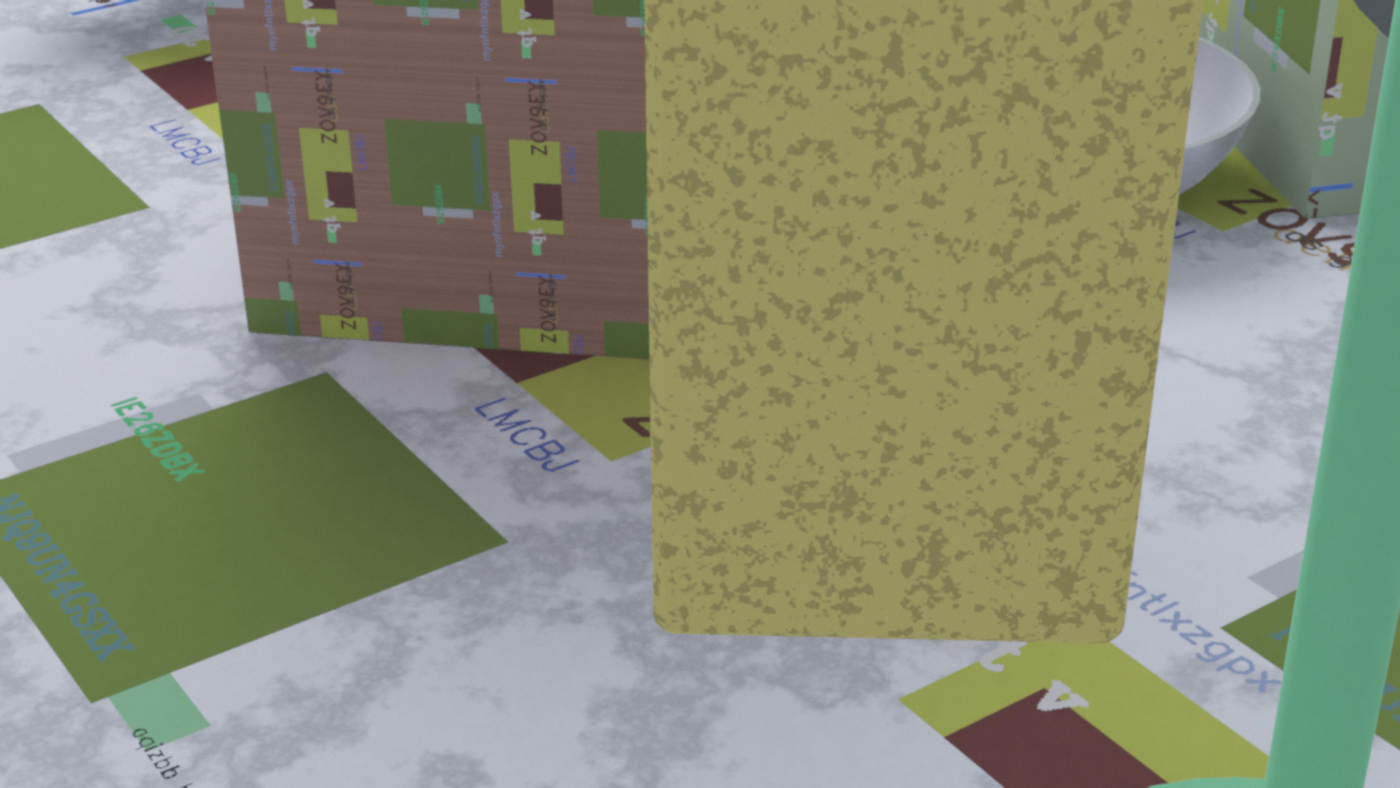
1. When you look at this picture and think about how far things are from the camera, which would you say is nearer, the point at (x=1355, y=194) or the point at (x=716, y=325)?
the point at (x=716, y=325)
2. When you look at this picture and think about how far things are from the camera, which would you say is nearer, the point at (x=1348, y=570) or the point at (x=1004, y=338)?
the point at (x=1004, y=338)
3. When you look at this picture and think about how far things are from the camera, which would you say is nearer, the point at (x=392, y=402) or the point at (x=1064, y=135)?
the point at (x=1064, y=135)
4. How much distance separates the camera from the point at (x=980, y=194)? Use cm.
around 28.7 cm
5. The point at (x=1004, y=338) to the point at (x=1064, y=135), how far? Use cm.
around 3.1 cm
